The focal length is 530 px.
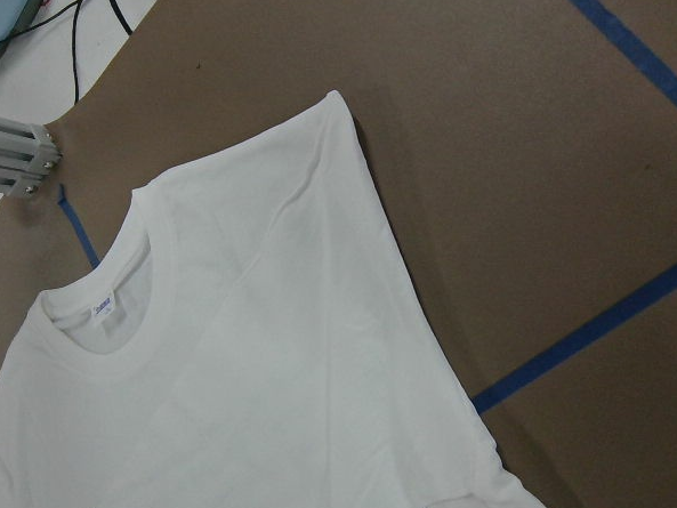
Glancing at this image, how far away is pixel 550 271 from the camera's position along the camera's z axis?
0.954 feet

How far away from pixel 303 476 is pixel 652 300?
0.787 ft

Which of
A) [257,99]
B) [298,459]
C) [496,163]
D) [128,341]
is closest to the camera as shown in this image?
[496,163]

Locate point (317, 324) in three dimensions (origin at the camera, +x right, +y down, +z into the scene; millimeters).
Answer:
(-14, 48, 354)

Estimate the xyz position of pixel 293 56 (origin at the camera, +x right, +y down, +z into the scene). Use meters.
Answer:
(-0.032, -0.141, 0.377)

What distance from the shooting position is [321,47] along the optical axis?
0.367 meters

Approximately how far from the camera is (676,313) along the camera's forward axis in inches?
10.32

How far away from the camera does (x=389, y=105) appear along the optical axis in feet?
1.118

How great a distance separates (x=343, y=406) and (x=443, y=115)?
193 mm

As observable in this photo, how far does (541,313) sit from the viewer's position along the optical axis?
11.50 inches

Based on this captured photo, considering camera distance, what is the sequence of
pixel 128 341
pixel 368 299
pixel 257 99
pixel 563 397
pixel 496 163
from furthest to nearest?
pixel 128 341 → pixel 257 99 → pixel 368 299 → pixel 496 163 → pixel 563 397

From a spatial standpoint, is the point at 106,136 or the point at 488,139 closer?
the point at 488,139

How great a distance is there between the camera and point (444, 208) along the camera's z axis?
0.321m

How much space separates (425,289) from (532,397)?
86 millimetres

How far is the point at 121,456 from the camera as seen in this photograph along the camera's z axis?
441mm

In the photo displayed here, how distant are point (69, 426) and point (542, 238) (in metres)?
0.431

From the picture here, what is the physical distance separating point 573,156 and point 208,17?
295 mm

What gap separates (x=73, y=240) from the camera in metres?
0.481

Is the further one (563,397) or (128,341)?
(128,341)

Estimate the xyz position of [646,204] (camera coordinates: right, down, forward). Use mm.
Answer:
(159, -25, 270)

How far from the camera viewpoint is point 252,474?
37.6 centimetres

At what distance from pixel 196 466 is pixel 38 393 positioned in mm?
200

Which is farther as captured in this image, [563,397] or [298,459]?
[298,459]
